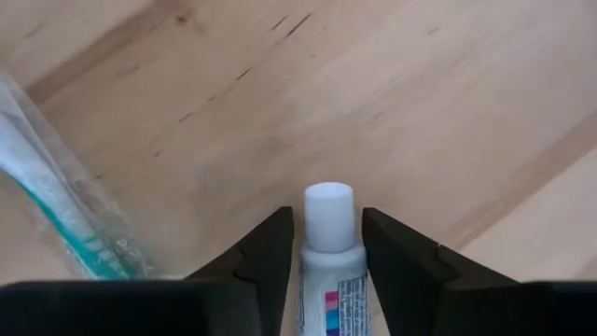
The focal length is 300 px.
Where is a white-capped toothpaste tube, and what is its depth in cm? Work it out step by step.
Pixel: (334, 315)
Endpoints: (301, 259), (365, 259)
Size in the image = 365 − 301 = 64 px
Physical size ≈ 2.0 cm
Depth = focal length × physical size / size in the image = 300 × 2.0 / 64 = 9.4 cm
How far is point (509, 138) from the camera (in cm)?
11.6
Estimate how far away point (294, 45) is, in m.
0.10
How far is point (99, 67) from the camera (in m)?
0.09
